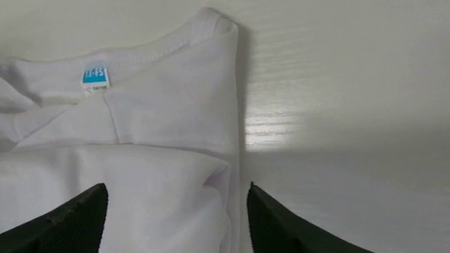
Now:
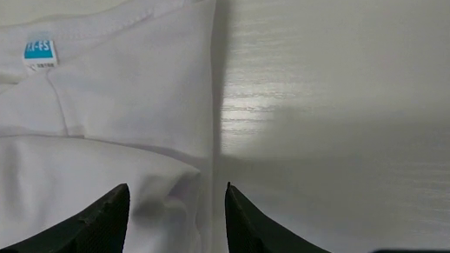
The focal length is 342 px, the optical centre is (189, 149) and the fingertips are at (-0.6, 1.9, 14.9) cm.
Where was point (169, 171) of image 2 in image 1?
[203, 166]
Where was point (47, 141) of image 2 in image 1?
[101, 148]
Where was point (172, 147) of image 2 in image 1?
[206, 147]
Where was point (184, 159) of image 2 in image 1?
[217, 156]
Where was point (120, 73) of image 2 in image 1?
[163, 90]
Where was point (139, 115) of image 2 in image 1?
[179, 122]
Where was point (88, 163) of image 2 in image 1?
[138, 164]
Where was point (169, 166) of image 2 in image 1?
[204, 162]
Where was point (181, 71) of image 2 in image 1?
[212, 87]
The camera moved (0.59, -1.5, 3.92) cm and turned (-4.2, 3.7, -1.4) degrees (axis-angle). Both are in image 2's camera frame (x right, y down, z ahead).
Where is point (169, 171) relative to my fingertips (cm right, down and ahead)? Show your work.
In image 1: (203, 166)
Lens distortion: small
Without the rotation = (203, 166) rotated by (4.2, -3.7, 1.4) degrees = (181, 141)
Parallax in y = 141 - 171 = -30 px
Pixels from centre = 141 - 149 = -8 px
Depth = (focal length · move down - pixels from centre · move ahead) / parallax = (342 · (-1.5) - (-8) · 3.92) / (-30) = (-513 - (-31.36)) / (-30) = -481.64 / (-30) = 16.1 cm
Right of the camera = (x - centre x) · depth / focal length = (169 - 189) · 16.1 / 342 = -0.9 cm
Down from the camera = (y - centre y) · depth / focal length = (171 - 149) · 16.1 / 342 = 1.0 cm
Offset = (right, down, depth) - fingertips = (-0.9, 1.0, 16.1) - (-0.6, 1.9, 14.9) = (-0.3, -0.9, 1.2) cm
Between the fingers? maybe
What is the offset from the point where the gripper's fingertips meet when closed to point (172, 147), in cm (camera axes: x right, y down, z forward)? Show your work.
In image 1: (206, 147)
Lens distortion: small
Without the rotation = (206, 147) rotated by (4.2, -3.7, 1.4) degrees = (184, 122)
Parallax in y = 122 - 147 = -25 px
Pixels from centre = 122 - 149 = -27 px
Depth = (focal length · move down - pixels from centre · move ahead) / parallax = (342 · (-1.5) - (-27) · 3.92) / (-25) = (-513 - (-105.84)) / (-25) = -407.16 / (-25) = 16.3 cm
Right of the camera = (x - centre x) · depth / focal length = (172 - 189) · 16.3 / 342 = -0.8 cm
Down from the camera = (y - centre y) · depth / focal length = (147 - 149) · 16.3 / 342 = -0.1 cm
Offset = (right, down, depth) - fingertips = (-0.8, -0.1, 16.3) - (-0.6, 1.9, 14.9) = (-0.2, -2.0, 1.4) cm
Between the fingers? no
